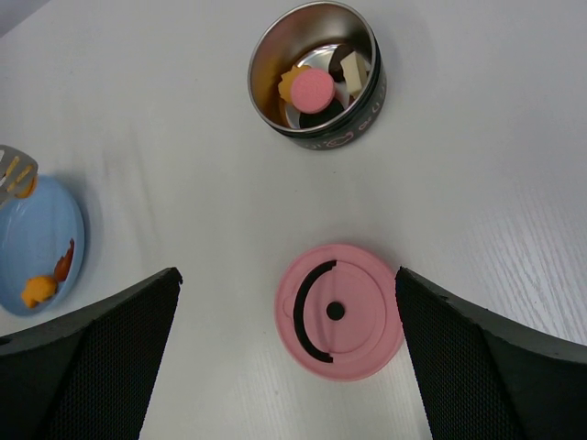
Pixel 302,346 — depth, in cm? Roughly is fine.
Around 32 centimeters.
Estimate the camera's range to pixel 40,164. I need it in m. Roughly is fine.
0.55 meters, roughly.
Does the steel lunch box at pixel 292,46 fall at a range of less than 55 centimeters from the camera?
Yes
